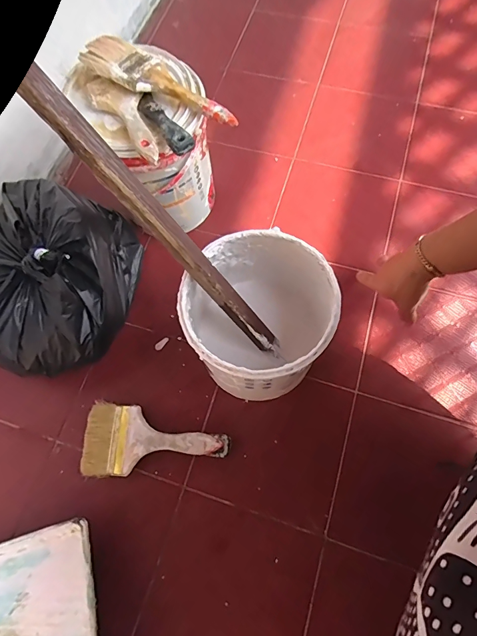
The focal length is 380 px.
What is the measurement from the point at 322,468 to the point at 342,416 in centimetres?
7.9

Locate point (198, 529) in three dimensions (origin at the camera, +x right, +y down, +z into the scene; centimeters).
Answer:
(-5.4, 28.7, 51.0)

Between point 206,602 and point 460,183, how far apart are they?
0.77 metres

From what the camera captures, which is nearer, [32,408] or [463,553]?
[463,553]

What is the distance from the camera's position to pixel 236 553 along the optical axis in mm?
500

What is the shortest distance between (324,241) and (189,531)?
1.621 feet

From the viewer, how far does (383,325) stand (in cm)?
59.2

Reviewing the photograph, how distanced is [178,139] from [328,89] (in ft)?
1.52

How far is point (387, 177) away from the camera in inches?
27.18

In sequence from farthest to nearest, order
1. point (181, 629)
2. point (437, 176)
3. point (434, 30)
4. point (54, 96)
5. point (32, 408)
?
point (434, 30) → point (437, 176) → point (32, 408) → point (181, 629) → point (54, 96)

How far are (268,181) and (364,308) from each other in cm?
29.5

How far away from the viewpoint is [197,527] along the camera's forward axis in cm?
51.0

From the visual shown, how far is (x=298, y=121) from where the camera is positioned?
0.74 m

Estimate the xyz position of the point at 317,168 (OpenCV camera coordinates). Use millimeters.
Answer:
(148, -280, 702)

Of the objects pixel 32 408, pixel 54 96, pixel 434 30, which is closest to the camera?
pixel 54 96

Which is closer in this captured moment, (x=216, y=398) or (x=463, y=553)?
(x=463, y=553)

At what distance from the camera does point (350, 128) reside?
2.353 feet

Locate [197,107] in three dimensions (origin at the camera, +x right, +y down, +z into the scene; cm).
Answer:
(-5.3, -27.0, 48.2)

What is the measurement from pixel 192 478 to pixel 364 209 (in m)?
0.53

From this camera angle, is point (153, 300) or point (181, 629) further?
point (153, 300)

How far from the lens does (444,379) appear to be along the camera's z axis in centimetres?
56.5

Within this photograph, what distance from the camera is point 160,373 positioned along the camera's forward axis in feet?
1.93

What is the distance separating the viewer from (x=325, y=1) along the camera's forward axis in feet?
2.76
